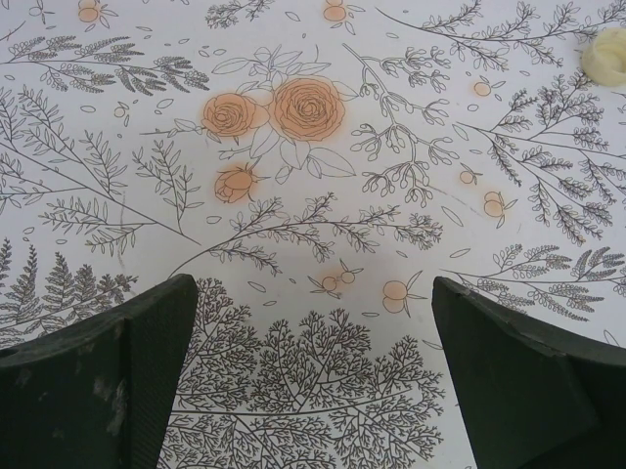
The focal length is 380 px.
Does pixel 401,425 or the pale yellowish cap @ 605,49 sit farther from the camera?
Farther: the pale yellowish cap @ 605,49
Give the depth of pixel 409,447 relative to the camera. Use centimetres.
Approximately 16.0cm.
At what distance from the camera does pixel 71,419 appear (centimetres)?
I'd say 7.3cm.
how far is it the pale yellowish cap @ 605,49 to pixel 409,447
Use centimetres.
That's roughly 23.1cm.
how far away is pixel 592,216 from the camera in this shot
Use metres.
0.191m, roughly.
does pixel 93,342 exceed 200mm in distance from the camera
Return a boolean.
false
